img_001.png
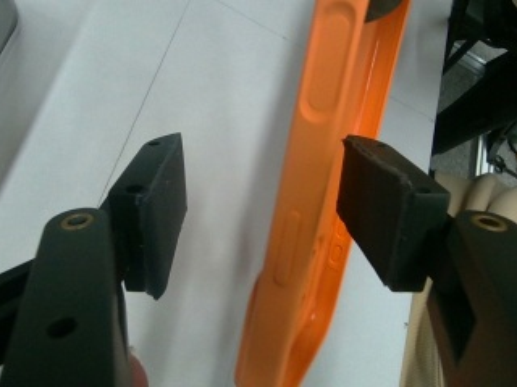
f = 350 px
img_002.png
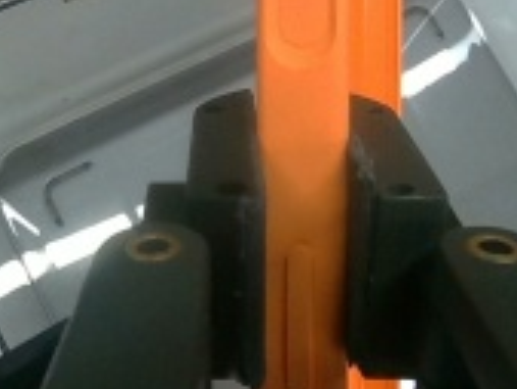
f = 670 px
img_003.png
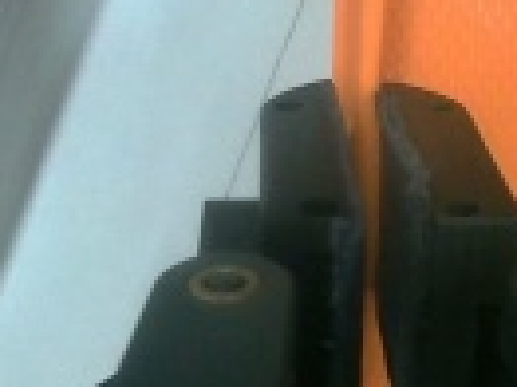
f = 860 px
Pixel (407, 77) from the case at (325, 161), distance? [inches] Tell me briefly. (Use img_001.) Approximately 9.0 inches.
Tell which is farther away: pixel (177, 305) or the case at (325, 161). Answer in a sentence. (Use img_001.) It's pixel (177, 305).
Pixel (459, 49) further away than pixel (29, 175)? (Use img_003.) No.
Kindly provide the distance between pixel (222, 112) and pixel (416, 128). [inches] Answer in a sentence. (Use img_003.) My estimate is 4.3 inches.
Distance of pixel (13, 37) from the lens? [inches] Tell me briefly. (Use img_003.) Depth: 8.1 inches.
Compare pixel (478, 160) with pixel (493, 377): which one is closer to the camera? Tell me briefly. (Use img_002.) Pixel (493, 377), it seems.
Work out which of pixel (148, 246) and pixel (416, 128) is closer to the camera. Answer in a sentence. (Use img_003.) That's pixel (416, 128).
